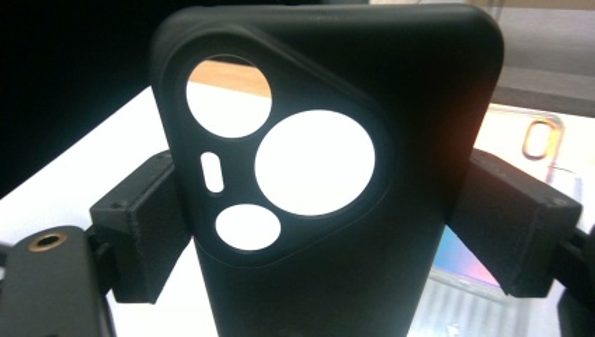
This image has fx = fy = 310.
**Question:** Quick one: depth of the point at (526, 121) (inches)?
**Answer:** I'd estimate 15.2 inches.

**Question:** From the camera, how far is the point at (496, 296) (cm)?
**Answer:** Its depth is about 24.5 centimeters.

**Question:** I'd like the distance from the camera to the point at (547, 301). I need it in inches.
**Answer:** It's roughly 9.3 inches from the lens.

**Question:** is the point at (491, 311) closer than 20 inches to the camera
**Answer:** yes

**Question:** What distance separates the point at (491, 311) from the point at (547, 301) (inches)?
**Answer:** Estimated: 1.7 inches.

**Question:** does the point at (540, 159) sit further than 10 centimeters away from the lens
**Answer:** yes

